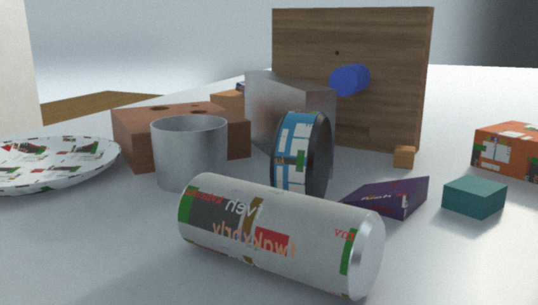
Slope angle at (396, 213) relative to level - 90 deg
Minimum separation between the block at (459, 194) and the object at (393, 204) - 1.5 cm
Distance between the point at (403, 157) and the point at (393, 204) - 13.4 cm
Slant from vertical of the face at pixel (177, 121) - 1 deg
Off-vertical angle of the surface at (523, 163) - 0 deg
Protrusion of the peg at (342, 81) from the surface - 4.8 cm
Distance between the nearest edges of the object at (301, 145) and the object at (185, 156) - 6.8 cm
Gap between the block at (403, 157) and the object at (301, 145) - 10.9 cm
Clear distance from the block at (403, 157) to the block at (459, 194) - 7.6 cm
